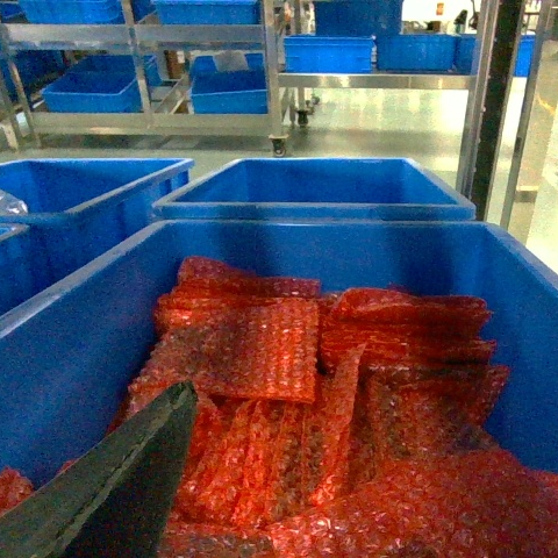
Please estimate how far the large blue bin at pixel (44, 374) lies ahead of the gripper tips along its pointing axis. Along where the gripper points, the separation between its tips and the large blue bin at pixel (44, 374) is 13.4cm.
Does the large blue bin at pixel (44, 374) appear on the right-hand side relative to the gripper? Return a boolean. false
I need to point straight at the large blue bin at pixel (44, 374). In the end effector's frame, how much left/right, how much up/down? The sideways and vertical offset from the gripper's axis to the large blue bin at pixel (44, 374) is 18.5cm left and 11.3cm down.
